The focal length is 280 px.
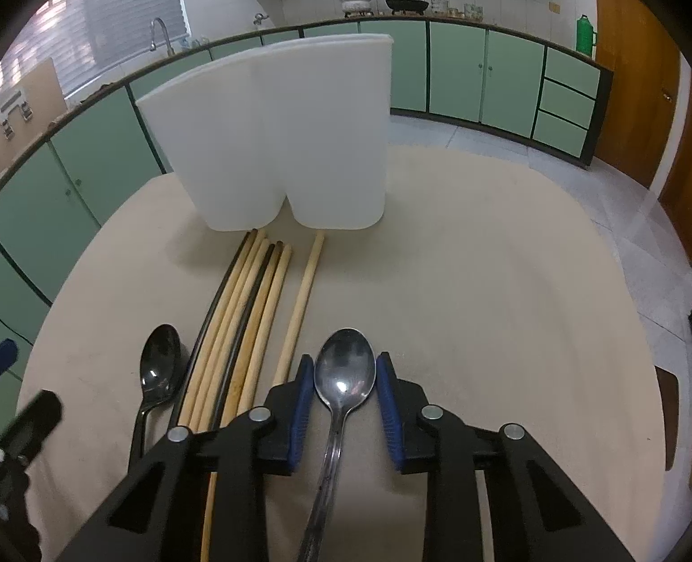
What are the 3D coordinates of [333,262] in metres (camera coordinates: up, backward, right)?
(0.011, -0.168, -0.008)

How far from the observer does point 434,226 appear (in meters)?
0.181

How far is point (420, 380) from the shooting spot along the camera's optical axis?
11.8cm

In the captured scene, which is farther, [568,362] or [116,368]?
[116,368]

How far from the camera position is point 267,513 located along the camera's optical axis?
0.274 ft

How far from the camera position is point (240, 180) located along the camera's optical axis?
161mm

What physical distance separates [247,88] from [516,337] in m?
0.186

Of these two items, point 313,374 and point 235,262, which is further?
point 235,262

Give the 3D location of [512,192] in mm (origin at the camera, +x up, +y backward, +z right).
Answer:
(80, -204, 147)

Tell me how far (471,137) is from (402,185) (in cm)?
161.9

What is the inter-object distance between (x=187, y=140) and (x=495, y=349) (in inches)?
8.07

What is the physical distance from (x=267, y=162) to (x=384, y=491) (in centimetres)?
18.7

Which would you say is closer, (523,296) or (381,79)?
(381,79)

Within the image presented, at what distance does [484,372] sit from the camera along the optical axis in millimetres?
116

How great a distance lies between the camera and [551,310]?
5.14 inches

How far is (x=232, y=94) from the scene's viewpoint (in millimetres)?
106

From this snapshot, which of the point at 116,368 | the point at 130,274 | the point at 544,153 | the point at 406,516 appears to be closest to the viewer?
the point at 406,516

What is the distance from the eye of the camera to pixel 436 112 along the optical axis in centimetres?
155.9

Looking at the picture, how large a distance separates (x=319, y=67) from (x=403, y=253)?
0.383 ft

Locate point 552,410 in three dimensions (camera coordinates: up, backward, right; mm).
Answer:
(-63, -96, 103)

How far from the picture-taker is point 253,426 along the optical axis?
7.2 centimetres

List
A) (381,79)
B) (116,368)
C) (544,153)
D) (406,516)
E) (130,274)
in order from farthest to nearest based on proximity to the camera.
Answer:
(544,153) > (130,274) > (116,368) > (381,79) > (406,516)

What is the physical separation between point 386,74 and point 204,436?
0.169 meters
